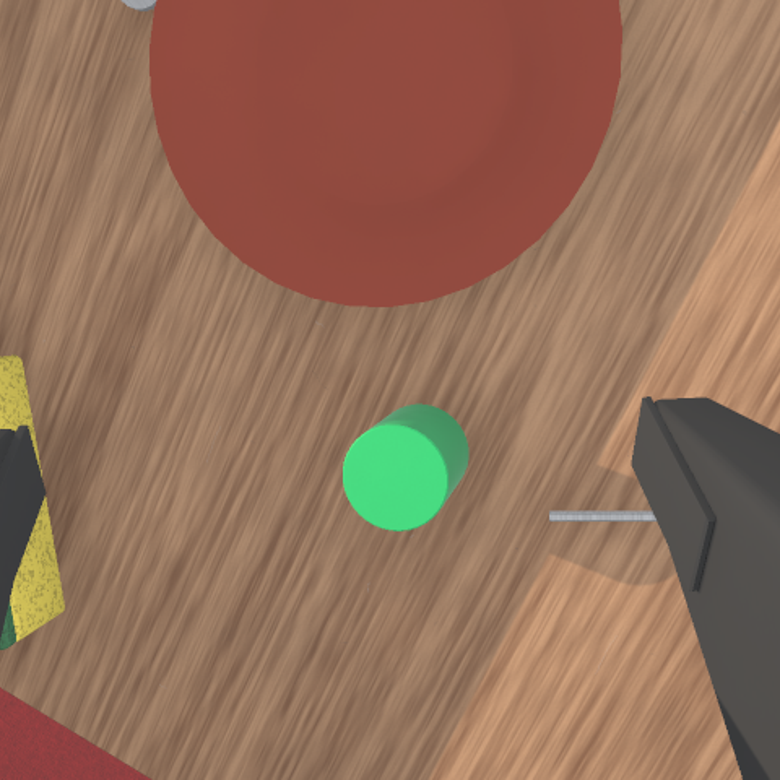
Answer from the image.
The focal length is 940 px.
<question>How much reach is still needed along the approach axis to get level with the plate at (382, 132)?</question>
<answer>around 0.247 m</answer>
<question>What's the lateral misalignment of the driver bit relative to the jaws?</question>
<answer>0.095 m right</answer>
<question>Align with the cylinder: left or right?</question>
<answer>right</answer>
<question>Is the plate to the gripper's left or to its right?</question>
<answer>right</answer>
